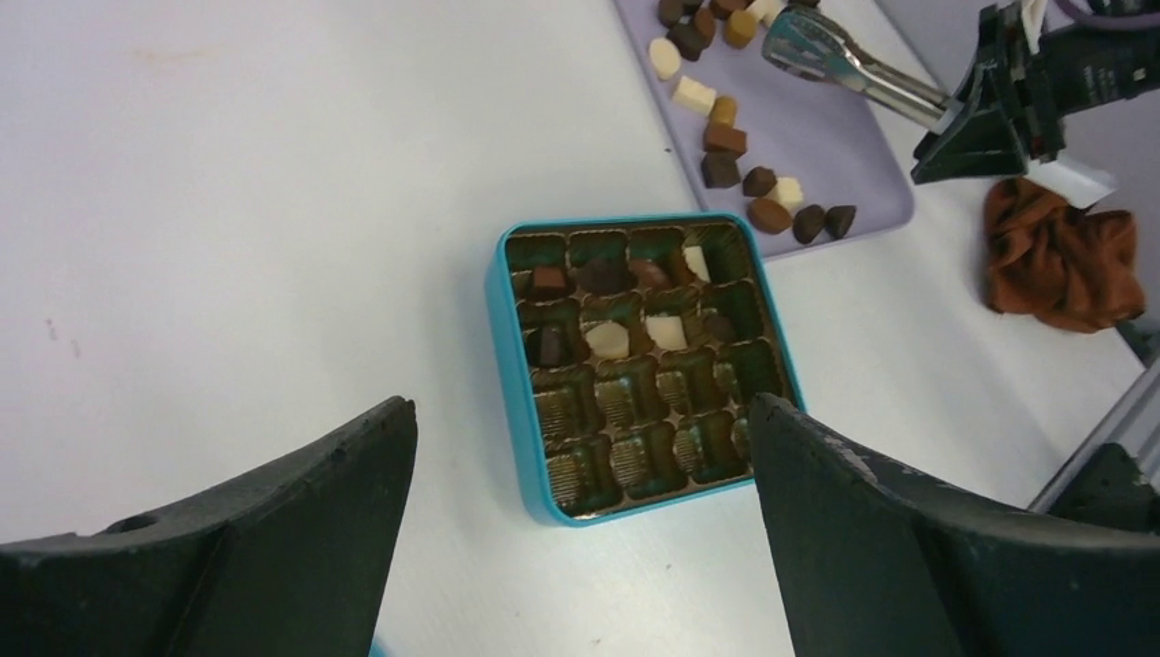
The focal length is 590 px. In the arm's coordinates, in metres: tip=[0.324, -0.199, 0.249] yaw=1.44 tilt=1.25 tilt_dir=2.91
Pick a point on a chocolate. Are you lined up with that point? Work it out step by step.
Chocolate: at (811, 215)
Going straight down, the gripper lands at: (480, 490)
Offset right in the image: about 0.259 m
Offset up in the image: about 0.225 m
Image right, in the arm's axes = (cos(yaw), sin(yaw)) = (cos(1.44), sin(1.44)) = (0.130, 0.991)
Image up, in the arm's axes = (-sin(yaw), cos(yaw)) = (-0.991, 0.130)
Move = offset right * image right + offset up * image up = 0.259 * (0.130, 0.991) + 0.225 * (-0.991, 0.130) = (-0.189, 0.286) m
Goal = tip + move = (0.324, -0.199) + (-0.189, 0.286) = (0.135, 0.087) m
Distance to move = sqrt((-0.189)^2 + 0.286^2) = 0.343 m
Lined up (within 0.02 m)? 0.343 >= 0.02, so no
